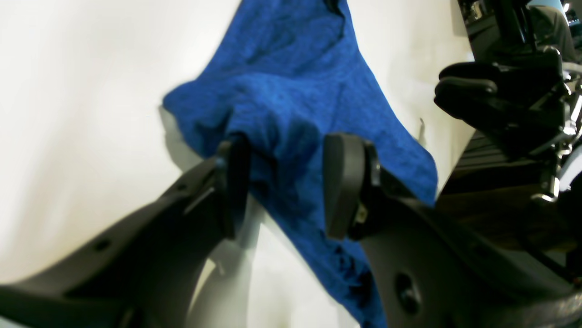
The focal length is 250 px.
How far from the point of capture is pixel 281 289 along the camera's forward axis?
0.159 m

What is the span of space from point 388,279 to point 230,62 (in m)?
0.142

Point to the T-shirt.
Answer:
[291,82]

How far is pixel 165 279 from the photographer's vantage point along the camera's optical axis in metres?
0.066

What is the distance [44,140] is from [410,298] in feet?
0.472

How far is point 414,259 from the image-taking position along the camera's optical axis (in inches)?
2.65

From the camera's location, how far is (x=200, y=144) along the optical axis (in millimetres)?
124

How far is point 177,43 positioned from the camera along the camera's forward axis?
135 mm

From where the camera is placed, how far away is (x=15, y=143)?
0.092 meters

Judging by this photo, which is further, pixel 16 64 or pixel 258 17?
pixel 258 17

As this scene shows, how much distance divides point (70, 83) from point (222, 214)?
89 millimetres

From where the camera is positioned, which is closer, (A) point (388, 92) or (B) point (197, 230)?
(B) point (197, 230)

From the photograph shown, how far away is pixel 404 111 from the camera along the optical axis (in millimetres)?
290

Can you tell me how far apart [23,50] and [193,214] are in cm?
10.1

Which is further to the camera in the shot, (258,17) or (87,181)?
(258,17)

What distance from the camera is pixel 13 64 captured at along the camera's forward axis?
0.094 metres

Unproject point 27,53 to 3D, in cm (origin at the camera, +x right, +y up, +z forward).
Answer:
(-10.9, 4.6, 9.7)

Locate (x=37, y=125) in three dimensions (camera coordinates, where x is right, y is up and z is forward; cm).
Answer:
(-10.3, 1.6, 9.7)
